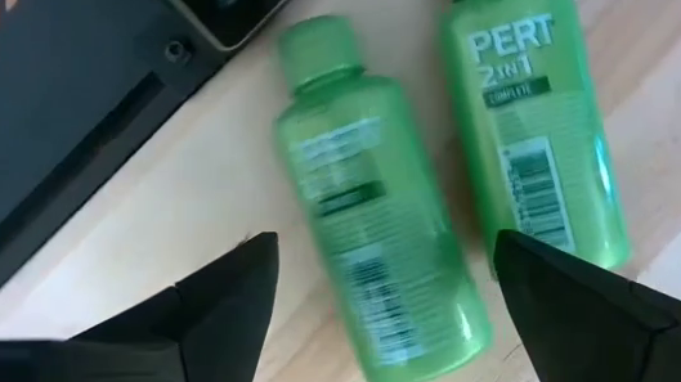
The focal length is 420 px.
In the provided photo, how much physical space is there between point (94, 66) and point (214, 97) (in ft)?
0.108

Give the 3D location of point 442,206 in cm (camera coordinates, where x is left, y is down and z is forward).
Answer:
(-2.6, 0.4, 10.5)

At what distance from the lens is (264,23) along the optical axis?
120 millimetres

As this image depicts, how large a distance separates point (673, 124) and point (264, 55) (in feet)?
0.423

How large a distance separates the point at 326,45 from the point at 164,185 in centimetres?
6.2

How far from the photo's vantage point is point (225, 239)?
0.412ft

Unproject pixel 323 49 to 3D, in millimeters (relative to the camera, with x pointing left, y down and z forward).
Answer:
(4, -37, 109)

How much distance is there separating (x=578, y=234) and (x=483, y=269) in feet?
0.102

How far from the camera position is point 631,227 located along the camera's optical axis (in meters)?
0.128

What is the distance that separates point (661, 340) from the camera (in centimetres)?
5.6

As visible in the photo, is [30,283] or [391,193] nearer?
[391,193]

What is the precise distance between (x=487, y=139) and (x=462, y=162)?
0.85 inches

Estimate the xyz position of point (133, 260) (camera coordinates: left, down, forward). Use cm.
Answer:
(6.1, 2.0, 12.6)

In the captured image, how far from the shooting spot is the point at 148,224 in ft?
0.410

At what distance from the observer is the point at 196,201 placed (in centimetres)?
12.5

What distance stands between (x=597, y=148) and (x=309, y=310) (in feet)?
0.301

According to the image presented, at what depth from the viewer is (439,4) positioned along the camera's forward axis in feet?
0.401

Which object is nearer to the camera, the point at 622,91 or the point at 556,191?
the point at 556,191

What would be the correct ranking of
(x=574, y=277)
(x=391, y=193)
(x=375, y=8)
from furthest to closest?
(x=375, y=8) → (x=391, y=193) → (x=574, y=277)

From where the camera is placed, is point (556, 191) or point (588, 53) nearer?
point (556, 191)

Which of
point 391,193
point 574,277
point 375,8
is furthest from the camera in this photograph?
point 375,8

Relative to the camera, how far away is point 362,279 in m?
0.103

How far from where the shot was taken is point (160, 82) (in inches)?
4.52
